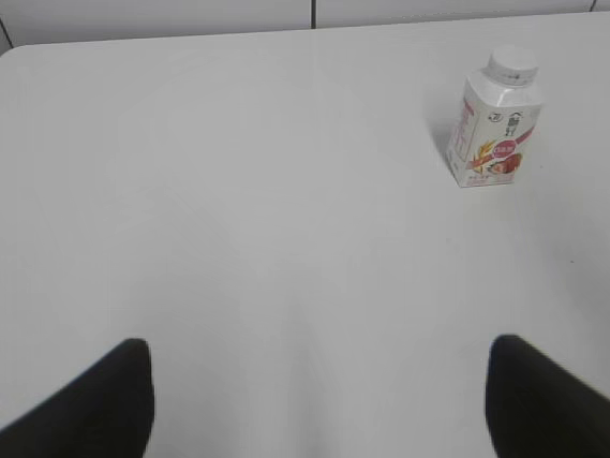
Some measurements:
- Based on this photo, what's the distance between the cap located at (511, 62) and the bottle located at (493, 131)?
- Around 0.054 m
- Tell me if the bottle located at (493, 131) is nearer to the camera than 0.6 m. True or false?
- True
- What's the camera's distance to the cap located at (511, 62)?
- Around 0.402 m
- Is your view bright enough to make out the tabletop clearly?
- Yes, the scene is brightly and fairly evenly lit.
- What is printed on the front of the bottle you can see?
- Dark characters and a colourful fruit-like picture
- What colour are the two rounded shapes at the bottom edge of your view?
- Black
